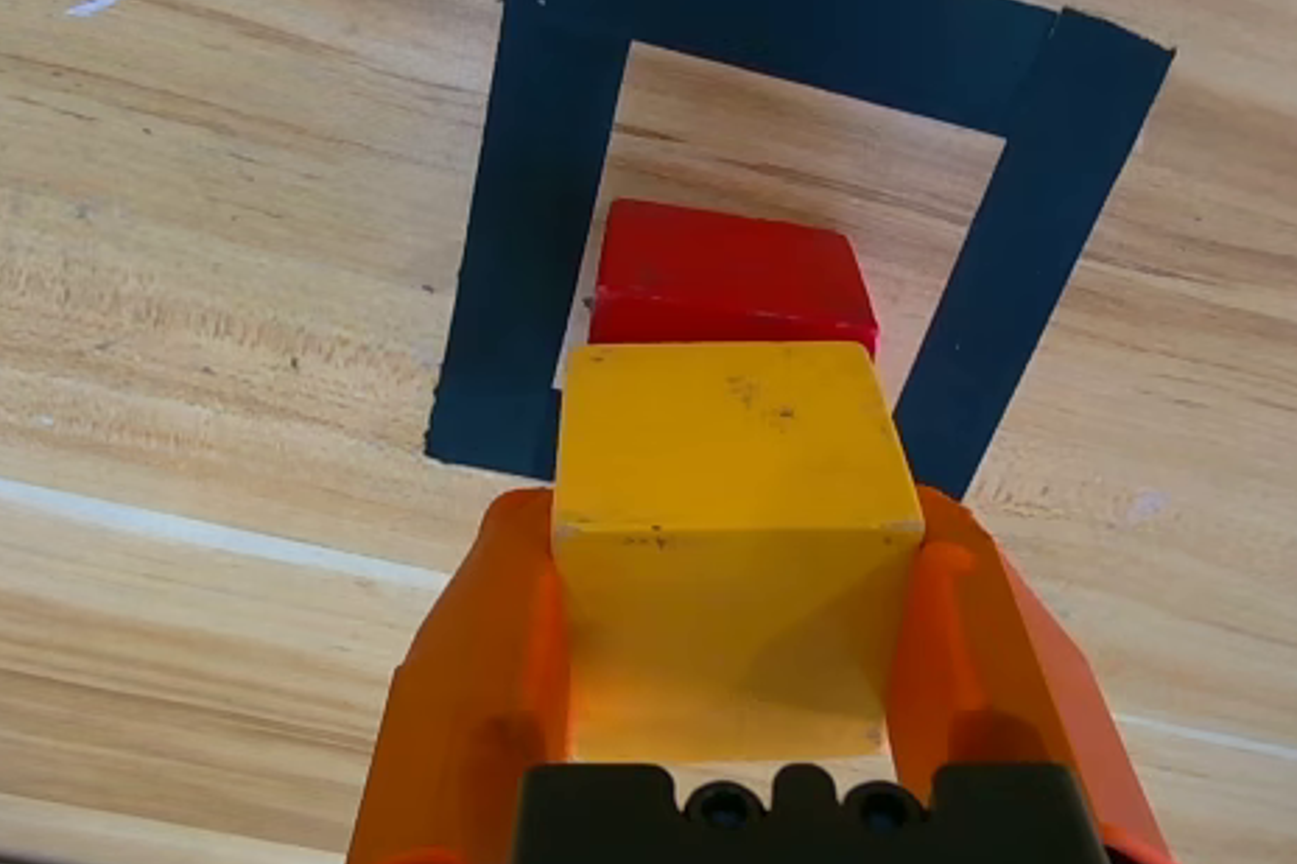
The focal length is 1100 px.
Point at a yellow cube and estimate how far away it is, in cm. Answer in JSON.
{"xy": [739, 513], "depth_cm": 12.0}
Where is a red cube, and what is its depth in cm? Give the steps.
Location: (689, 275)
Edge pixels: (598, 270), (861, 281)
Size in the image = sqrt((861 - 598)**2 + (281 - 270)**2) = 263 px
Physical size ~ 4.0 cm
Distance from the camera = focal length * physical size / size in the image = 1100 * 4.0 / 263 = 16.7 cm
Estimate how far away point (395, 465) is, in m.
0.209
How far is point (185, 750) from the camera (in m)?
0.248
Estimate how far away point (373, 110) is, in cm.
17.4
